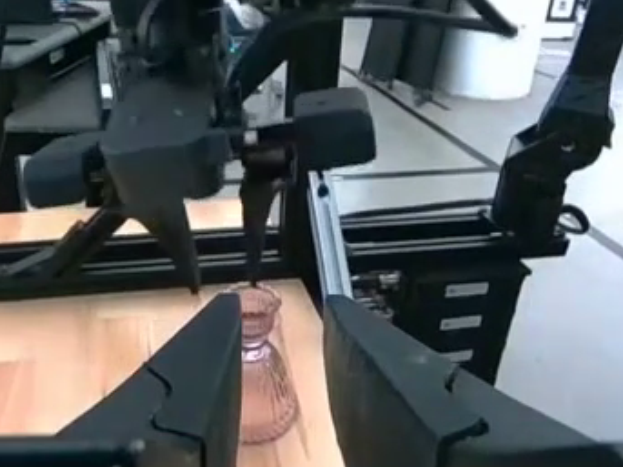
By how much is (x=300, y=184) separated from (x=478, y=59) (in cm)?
341.6

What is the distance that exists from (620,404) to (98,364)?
4.968 ft

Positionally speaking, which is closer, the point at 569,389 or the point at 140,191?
the point at 140,191

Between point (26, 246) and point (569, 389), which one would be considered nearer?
point (26, 246)

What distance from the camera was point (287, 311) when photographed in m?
0.53

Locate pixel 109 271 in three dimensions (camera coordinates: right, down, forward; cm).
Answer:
(-19.0, 3.6, 53.6)

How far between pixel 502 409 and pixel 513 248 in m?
0.58

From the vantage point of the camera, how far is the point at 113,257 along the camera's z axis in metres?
0.56

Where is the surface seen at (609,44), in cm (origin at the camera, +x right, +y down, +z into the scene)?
(25.5, -16.4, 53.9)

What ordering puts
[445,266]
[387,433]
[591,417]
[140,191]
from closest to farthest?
[387,433] < [140,191] < [445,266] < [591,417]

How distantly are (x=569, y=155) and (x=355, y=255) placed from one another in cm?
21.5

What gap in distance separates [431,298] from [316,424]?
24.0 cm

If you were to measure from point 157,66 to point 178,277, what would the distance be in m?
0.30

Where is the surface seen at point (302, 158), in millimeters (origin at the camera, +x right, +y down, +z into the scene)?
(-6, -44, 349)

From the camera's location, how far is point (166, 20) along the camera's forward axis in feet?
0.91

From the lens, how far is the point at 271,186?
0.35 meters

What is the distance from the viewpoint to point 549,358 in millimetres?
1745

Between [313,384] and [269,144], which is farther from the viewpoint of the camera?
[313,384]

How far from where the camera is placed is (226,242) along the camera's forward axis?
576 millimetres

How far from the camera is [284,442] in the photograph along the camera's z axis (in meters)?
0.40

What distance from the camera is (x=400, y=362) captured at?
80 millimetres

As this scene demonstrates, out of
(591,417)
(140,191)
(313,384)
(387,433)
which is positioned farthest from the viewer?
(591,417)

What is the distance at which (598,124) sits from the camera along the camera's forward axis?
551 millimetres
